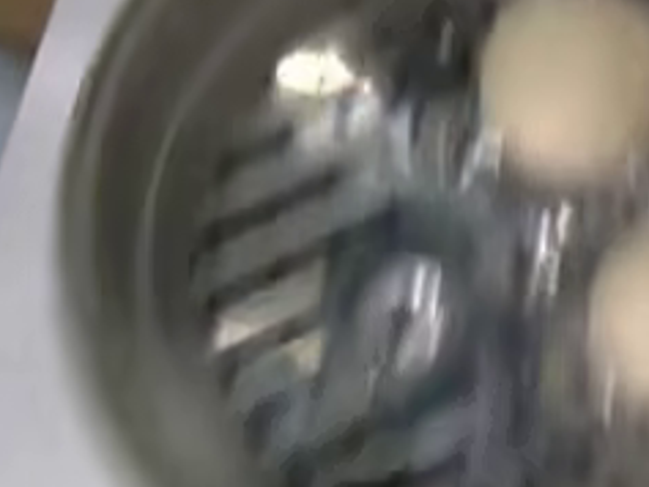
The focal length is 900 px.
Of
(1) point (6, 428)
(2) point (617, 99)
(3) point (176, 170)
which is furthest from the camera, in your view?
(1) point (6, 428)

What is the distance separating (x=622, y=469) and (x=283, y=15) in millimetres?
220

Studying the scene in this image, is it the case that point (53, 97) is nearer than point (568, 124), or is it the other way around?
point (568, 124)

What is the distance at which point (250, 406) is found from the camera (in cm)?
34.9

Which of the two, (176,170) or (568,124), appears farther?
(176,170)

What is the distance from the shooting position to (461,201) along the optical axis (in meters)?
0.352

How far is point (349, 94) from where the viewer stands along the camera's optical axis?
0.368 metres

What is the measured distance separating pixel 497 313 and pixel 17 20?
45.12 inches

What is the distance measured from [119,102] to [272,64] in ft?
0.266

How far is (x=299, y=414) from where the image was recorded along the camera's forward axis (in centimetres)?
34.6

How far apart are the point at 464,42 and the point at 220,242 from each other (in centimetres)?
12.5

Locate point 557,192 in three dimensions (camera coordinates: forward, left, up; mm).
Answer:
(347, -92, 20)

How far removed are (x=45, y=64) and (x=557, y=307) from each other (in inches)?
13.35

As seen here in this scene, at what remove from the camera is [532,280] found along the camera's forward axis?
0.342 metres

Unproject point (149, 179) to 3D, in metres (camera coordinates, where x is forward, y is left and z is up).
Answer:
(0.348, 0.060, 0.023)

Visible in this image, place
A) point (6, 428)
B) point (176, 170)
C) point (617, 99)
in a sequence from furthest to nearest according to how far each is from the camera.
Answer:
point (6, 428)
point (176, 170)
point (617, 99)

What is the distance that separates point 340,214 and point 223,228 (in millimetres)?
44

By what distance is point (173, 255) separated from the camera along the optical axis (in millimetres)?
355

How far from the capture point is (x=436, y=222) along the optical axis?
13.85 inches

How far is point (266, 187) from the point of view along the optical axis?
0.364 m

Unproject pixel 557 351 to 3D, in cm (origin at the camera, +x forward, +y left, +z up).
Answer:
(33.6, -8.9, -4.2)

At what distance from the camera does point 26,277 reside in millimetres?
521
